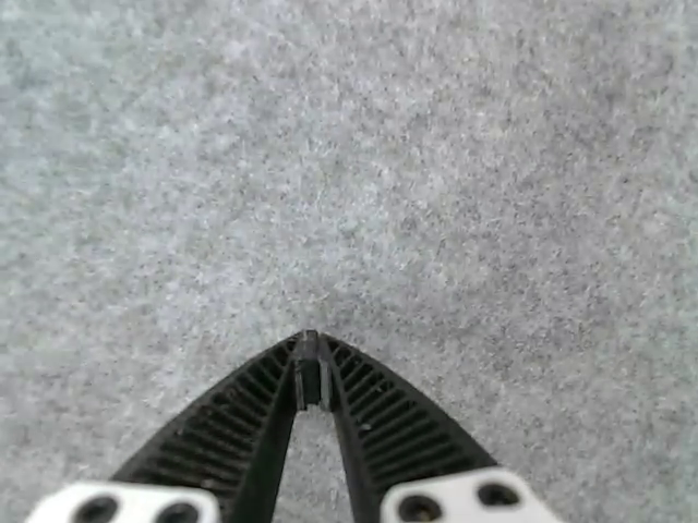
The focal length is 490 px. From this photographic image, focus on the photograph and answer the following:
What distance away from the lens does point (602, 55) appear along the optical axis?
14.3 centimetres

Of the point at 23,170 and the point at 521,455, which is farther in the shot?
the point at 521,455

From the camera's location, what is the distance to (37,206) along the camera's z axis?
0.128 metres

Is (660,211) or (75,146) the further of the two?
(660,211)

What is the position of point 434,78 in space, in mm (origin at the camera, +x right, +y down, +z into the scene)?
(27, -49, 138)

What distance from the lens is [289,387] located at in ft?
0.360

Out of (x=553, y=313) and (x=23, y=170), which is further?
(x=553, y=313)

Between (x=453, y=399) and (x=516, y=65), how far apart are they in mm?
97

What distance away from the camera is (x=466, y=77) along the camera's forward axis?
0.139 metres

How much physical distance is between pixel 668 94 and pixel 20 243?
0.185 meters

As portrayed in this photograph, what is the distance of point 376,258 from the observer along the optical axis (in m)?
0.139

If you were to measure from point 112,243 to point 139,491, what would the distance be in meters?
0.075

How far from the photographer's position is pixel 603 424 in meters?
0.152

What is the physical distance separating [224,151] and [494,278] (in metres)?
0.084

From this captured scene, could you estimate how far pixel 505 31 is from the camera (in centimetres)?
13.9

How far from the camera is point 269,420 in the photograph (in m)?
0.095

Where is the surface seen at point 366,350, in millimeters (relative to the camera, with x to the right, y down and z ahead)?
(8, 26, 141)

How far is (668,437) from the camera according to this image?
0.155m

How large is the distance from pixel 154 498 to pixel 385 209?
3.59 inches

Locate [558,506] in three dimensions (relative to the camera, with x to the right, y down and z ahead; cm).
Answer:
(6.7, 7.6, 15.2)

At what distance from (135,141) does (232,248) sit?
3.7cm
